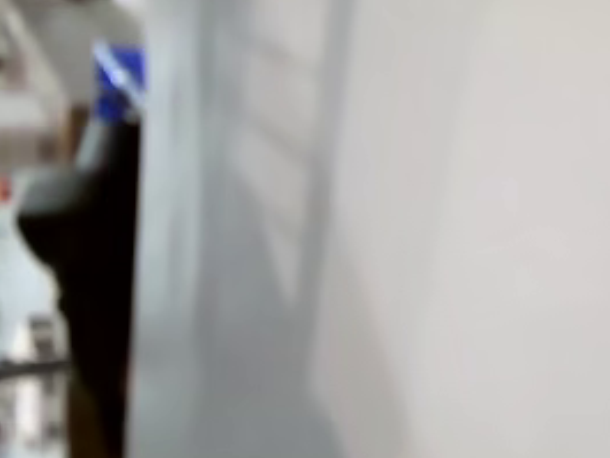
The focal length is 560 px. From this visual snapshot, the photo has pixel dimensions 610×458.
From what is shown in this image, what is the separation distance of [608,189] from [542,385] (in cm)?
6.2

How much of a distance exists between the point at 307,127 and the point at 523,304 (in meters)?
0.14

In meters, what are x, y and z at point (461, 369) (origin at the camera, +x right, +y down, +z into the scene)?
(0.052, 0.047, 0.187)

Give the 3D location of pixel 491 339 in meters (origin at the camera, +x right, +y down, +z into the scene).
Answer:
(0.057, 0.035, 0.170)

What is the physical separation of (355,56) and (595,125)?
4.49 inches

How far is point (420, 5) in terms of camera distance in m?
0.18

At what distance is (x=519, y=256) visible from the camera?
0.15m

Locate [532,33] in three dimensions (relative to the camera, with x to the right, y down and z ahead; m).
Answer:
(0.059, -0.051, 0.136)

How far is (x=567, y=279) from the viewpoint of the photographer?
139 millimetres

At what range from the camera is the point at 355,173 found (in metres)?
0.23

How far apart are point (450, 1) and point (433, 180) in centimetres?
5.8

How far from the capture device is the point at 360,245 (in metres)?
0.24

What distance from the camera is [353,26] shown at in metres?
0.22

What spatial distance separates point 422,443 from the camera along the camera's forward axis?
0.22 meters

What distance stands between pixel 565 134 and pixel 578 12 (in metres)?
0.03

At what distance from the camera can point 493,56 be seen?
149mm

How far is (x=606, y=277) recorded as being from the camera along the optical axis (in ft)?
0.42
